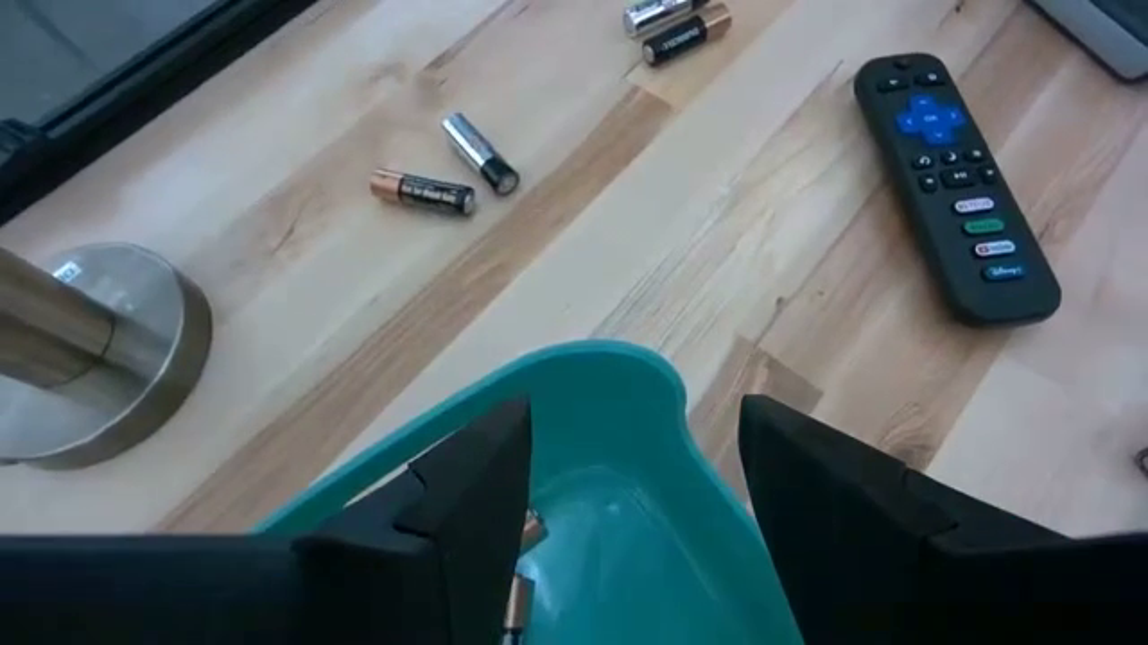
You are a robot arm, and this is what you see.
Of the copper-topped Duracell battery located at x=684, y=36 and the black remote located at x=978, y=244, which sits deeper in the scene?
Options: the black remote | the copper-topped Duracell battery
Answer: the copper-topped Duracell battery
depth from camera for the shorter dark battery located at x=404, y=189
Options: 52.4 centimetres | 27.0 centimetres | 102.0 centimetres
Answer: 27.0 centimetres
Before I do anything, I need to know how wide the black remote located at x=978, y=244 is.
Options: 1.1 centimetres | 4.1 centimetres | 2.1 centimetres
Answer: 4.1 centimetres
